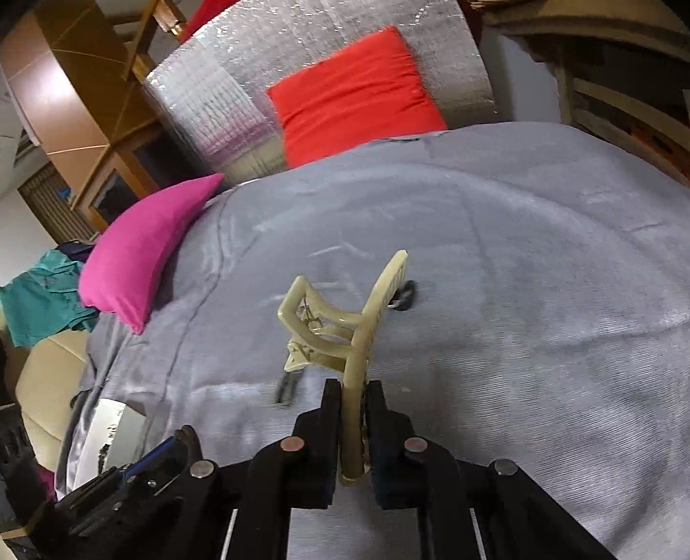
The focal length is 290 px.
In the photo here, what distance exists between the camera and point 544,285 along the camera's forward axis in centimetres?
19.5

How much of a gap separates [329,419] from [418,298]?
0.17m

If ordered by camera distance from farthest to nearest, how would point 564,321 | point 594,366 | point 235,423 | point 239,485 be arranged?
1. point 235,423
2. point 564,321
3. point 594,366
4. point 239,485

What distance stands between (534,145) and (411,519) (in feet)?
1.57

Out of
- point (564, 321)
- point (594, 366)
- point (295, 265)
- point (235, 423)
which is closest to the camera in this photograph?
point (594, 366)

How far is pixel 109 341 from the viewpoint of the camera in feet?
1.88

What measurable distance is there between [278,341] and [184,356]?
193 millimetres

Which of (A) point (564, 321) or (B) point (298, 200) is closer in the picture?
(A) point (564, 321)

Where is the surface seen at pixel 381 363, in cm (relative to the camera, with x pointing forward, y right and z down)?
(21.5, 2.7, 6.3)

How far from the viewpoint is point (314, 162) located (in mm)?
632

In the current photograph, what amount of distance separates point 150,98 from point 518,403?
122.7cm

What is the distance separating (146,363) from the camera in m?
0.42

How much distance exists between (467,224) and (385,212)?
0.388ft

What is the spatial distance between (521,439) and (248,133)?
102.3 centimetres

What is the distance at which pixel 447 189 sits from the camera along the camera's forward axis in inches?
13.40

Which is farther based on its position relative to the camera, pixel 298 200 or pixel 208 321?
pixel 298 200

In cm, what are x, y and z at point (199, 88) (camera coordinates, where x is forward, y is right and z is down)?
(72.6, -46.8, -63.9)

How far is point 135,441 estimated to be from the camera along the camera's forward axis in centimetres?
28.2

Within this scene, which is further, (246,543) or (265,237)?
(265,237)

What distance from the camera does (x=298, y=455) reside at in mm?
70

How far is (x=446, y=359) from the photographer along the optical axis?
0.19 meters

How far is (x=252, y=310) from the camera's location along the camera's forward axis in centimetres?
36.2

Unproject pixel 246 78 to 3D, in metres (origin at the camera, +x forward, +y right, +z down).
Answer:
(0.715, -0.301, -0.629)
